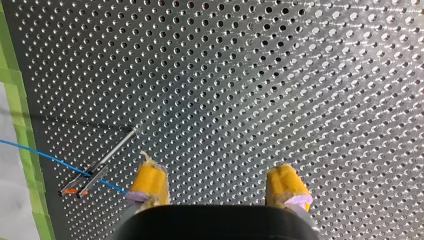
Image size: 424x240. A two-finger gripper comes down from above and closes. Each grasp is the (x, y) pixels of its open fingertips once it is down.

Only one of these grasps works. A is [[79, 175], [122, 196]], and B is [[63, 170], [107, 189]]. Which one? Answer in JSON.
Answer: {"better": "B", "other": "finger_hits_object"}

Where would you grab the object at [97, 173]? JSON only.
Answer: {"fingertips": [[63, 169], [107, 189]]}

